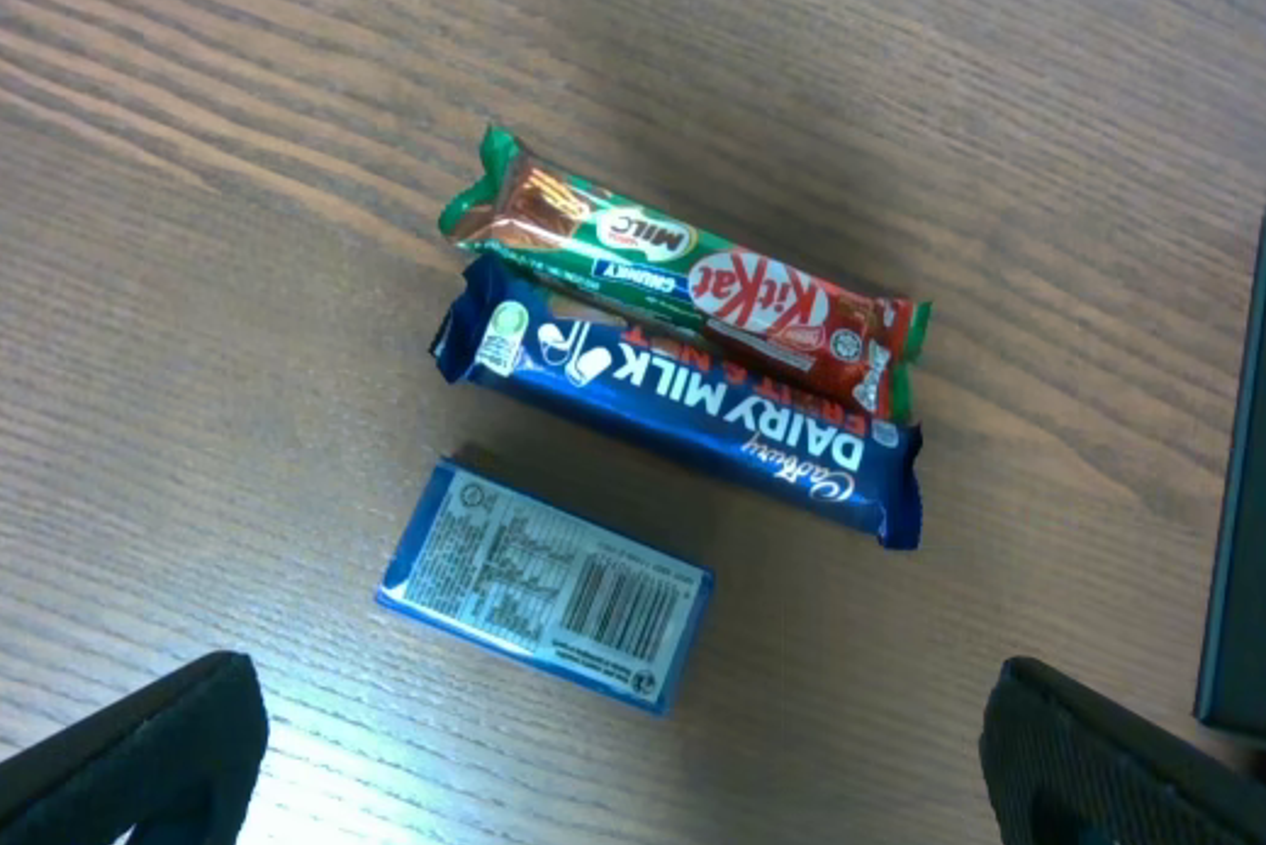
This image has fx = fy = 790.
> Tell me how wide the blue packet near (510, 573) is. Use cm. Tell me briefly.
Measured across, the blue packet near (510, 573) comes to 3.6cm.
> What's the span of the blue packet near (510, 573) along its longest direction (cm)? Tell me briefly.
The real-world length of the blue packet near (510, 573) comes to approximately 7.6cm.
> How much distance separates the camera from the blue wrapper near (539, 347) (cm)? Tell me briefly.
The distance from the camera to the blue wrapper near (539, 347) is 21.2cm.
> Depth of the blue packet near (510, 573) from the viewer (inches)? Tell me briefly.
The z-distance from the camera to the blue packet near (510, 573) is 7.6in.
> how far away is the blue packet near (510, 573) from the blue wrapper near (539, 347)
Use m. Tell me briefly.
Straight-line distance, the blue wrapper near (539, 347) to the blue packet near (510, 573): 0.060m.
